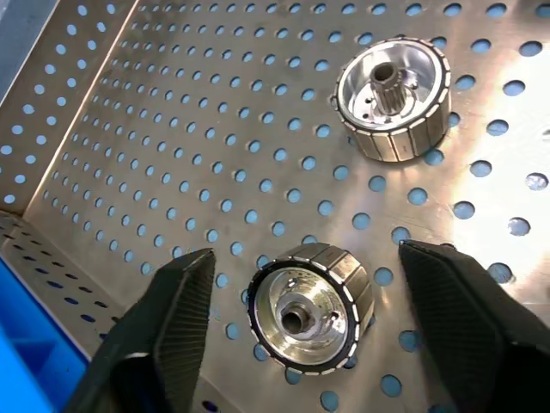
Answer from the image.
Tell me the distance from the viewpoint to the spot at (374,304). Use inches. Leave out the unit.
4.5
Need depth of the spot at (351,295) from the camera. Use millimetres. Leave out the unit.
95
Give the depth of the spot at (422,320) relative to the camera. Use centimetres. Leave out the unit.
9.8
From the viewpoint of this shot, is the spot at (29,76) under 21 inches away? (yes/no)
yes
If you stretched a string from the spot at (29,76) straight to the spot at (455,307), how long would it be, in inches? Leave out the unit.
11.0
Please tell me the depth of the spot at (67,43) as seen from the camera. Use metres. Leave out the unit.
0.235
